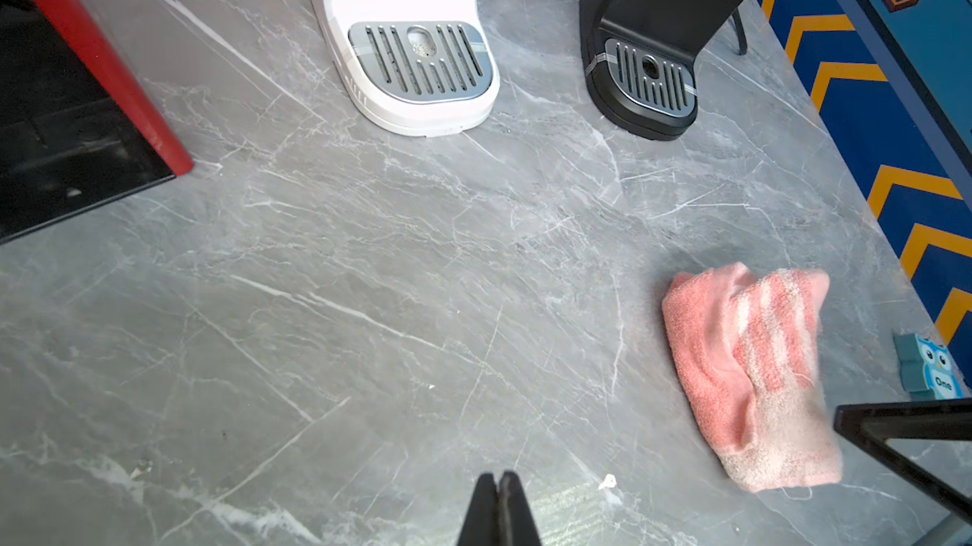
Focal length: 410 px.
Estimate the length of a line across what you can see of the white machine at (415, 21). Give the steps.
Actual size ≈ 11.9 cm
Opposite edges: (319, 21), (479, 21)
Size in pixels = 479 - 319 = 160 px
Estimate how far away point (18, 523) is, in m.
0.164
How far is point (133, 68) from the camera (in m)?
0.243
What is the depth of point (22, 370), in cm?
18.1
